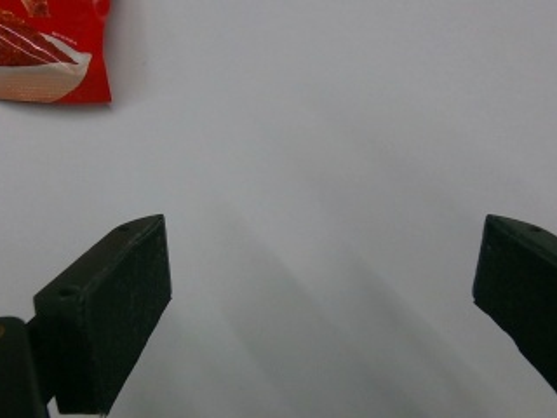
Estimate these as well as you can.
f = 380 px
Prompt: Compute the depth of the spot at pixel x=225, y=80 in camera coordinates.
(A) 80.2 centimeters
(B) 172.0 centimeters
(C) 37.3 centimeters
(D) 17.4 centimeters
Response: D

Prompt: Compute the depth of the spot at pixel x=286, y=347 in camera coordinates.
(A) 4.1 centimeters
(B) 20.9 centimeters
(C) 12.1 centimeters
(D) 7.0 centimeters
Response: C

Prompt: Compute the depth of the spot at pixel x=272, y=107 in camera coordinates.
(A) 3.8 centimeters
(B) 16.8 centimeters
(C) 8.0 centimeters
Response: B

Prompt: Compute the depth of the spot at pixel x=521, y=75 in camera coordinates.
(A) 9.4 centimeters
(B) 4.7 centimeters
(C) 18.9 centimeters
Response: C

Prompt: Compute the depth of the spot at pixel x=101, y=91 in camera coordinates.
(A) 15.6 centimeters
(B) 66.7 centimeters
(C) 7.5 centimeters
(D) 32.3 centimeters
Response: A

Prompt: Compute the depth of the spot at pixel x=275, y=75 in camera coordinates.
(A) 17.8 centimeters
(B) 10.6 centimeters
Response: A

